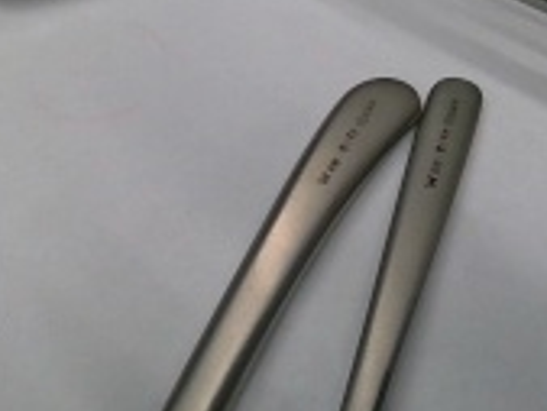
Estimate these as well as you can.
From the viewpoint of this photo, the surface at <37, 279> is 15 centimetres away.
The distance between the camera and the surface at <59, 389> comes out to 14 centimetres.
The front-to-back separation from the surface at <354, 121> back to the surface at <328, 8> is 3 centimetres.
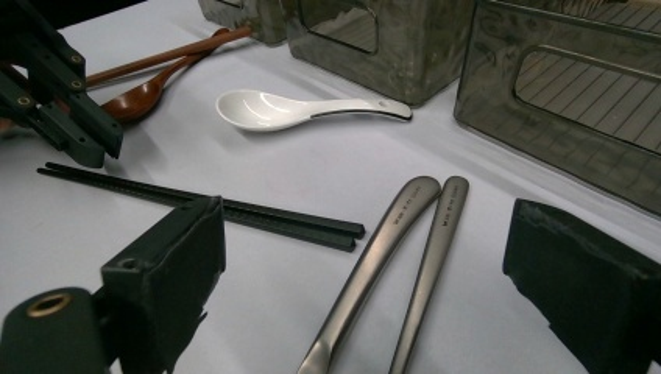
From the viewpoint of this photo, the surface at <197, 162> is 23 centimetres away.
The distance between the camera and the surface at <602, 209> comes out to 16 centimetres.
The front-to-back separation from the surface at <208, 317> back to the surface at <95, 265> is 3 centimetres.
